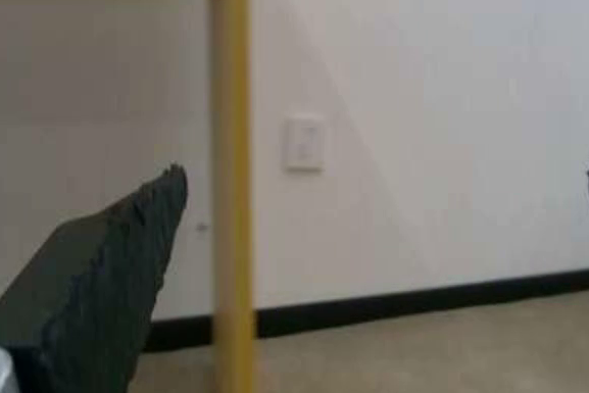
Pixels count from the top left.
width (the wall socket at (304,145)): 8.9 centimeters.
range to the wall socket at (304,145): 111.7 centimeters.
